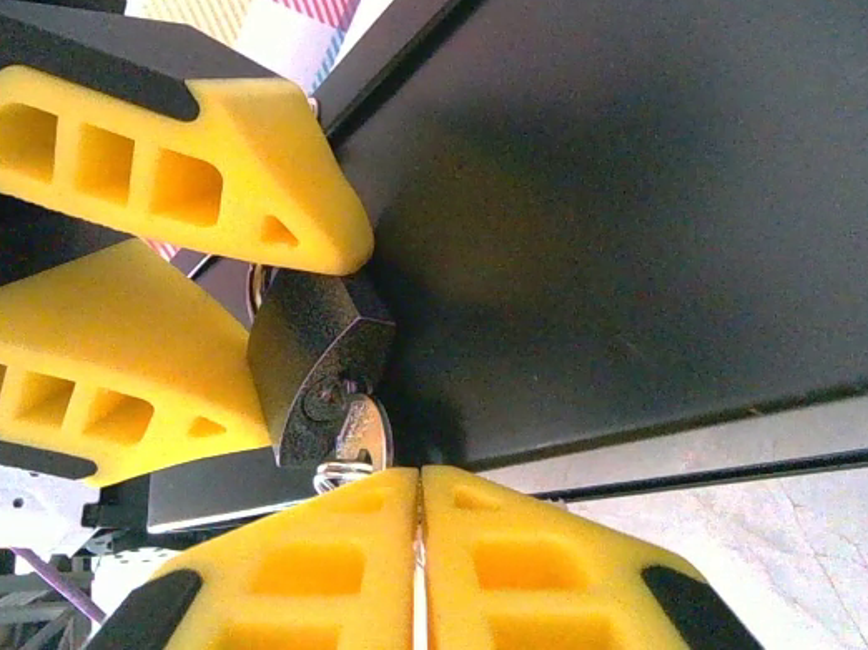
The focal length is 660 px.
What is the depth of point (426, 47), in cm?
11.1
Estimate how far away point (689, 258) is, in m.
0.065
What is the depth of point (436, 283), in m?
0.098
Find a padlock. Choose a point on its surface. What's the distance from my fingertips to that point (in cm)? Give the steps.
Where the fingertips would meet: pixel (416, 499), depth ≈ 9.3 cm
Padlock: pixel (311, 341), depth ≈ 10.4 cm
Forward = object depth − fingertip depth = 10.4 − 9.3 = 1.1 cm
Right of the fingertips ≈ -1.6 cm
Down from the fingertips ≈ -2.1 cm
Total distance = √(forward² + right² + down²) = √(1.1² + (-1.6)² + (-2.1)²) = 2.9 cm
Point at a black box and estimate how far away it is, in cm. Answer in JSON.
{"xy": [664, 135], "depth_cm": 6.9}
